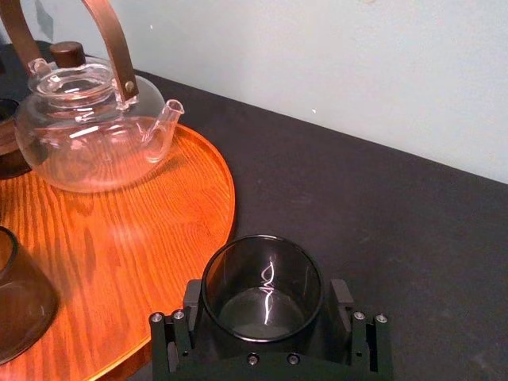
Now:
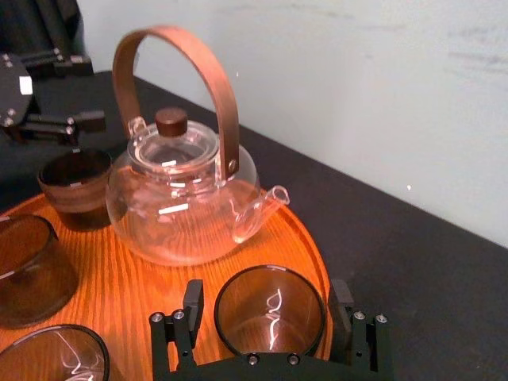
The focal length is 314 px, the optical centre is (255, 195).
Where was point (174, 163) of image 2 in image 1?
[77, 90]
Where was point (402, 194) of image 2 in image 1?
[309, 118]
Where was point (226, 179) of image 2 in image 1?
[127, 101]
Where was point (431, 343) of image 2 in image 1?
[322, 220]
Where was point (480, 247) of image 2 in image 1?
[370, 150]
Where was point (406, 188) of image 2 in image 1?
[312, 112]
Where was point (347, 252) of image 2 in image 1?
[256, 166]
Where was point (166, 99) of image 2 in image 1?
hidden
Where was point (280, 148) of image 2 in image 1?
[200, 93]
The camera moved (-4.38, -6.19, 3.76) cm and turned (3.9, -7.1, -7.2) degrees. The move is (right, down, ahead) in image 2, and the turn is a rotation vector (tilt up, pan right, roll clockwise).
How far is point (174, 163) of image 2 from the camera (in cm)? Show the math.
In image 1: (77, 90)
Lens distortion: small
Corrected for the turn = (77, 90) rotated by (-3.9, 7.1, 7.2) degrees = (140, 101)
Parallax in y = 101 - 163 = -62 px
Pixels from centre = 101 - 195 = -94 px
Depth = (focal length · move down - pixels from centre · move ahead) / parallax = (314 · (-6.19) - (-94) · 3.76) / (-62) = (-1943.66 - (-353.44)) / (-62) = -1590.22 / (-62) = 25.6 cm
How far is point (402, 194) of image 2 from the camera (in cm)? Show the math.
In image 1: (309, 118)
Lens distortion: small
Corrected for the turn = (309, 118) rotated by (-3.9, 7.1, 7.2) degrees = (357, 148)
Parallax in y = 148 - 194 = -46 px
Pixels from centre = 148 - 195 = -47 px
Depth = (focal length · move down - pixels from centre · move ahead) / parallax = (314 · (-6.19) - (-47) · 3.76) / (-46) = (-1943.66 - (-176.72)) / (-46) = -1766.94 / (-46) = 38.4 cm
